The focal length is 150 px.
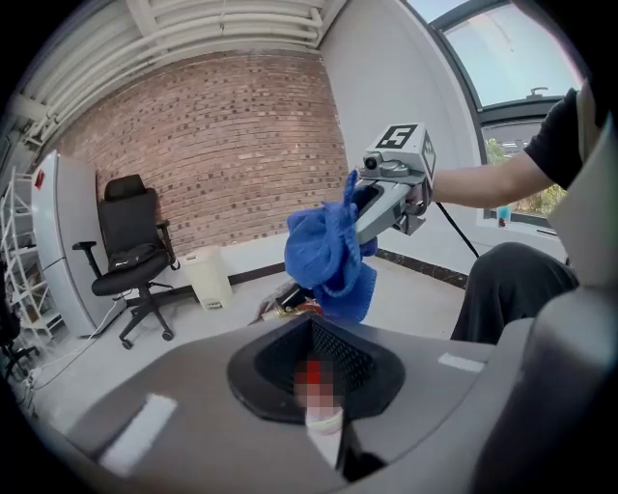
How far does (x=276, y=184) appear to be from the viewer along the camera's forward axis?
4.019 ft

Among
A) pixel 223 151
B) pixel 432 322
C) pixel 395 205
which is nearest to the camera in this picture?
pixel 395 205

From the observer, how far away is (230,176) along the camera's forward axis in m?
1.082

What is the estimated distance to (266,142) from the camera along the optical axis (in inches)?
43.97

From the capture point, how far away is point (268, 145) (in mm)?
1128

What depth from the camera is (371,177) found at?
0.195 meters

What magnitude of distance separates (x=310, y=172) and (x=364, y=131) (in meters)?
0.629

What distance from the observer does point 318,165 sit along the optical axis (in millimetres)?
1312

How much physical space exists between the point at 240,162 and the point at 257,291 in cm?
108.2

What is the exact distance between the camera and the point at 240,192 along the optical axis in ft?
3.741

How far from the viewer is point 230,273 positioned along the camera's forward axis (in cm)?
119.3

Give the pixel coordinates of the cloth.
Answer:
[328,256]

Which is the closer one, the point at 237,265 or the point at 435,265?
the point at 435,265

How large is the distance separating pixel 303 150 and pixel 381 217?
1390mm

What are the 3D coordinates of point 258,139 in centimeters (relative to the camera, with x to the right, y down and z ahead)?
(-43.2, -93.0, 108.6)

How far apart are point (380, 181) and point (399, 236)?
1.079m

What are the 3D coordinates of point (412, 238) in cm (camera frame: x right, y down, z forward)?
(78.2, -4.3, 94.3)

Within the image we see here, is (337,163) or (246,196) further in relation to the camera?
(337,163)
